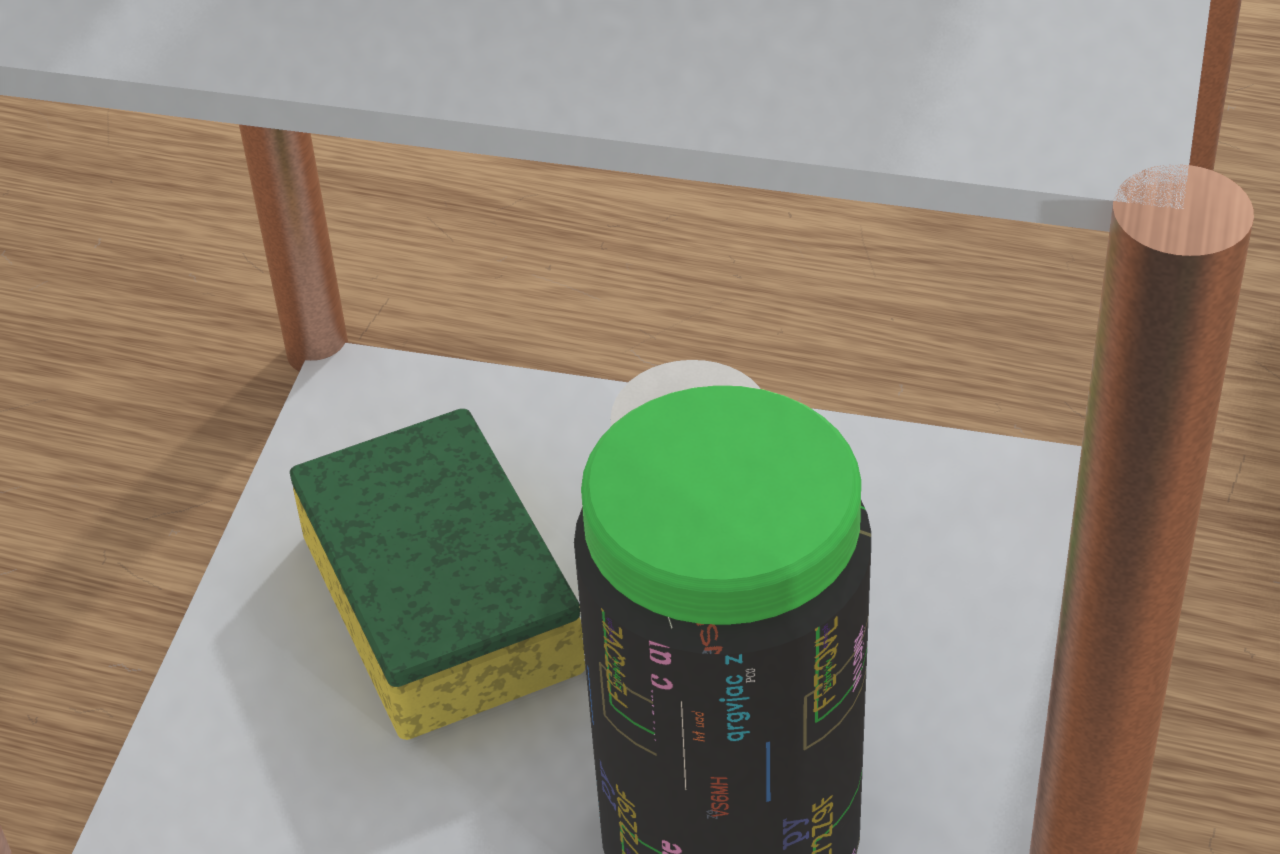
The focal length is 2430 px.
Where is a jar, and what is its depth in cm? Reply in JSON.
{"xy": [725, 626], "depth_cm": 53.6}
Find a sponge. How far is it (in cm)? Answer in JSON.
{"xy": [438, 572], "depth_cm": 67.6}
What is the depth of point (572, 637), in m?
0.673
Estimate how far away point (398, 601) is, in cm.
67.0
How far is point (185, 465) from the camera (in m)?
0.760
